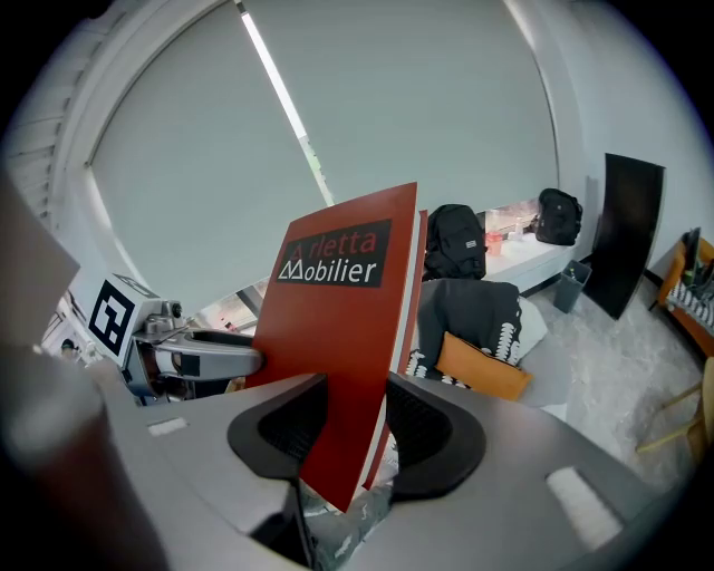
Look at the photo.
Q1. Compute the norm of the vector from the point at <441, 354> to the point at <215, 194>. Answer in cm.
A1. 138.5 cm

Q2. i need the depth for the point at <488, 397>
Answer in cm.
A2. 5.8 cm

Q3. how far away is the point at <241, 231> from the book near <340, 325>
Answer in cm.
A3. 100.2 cm

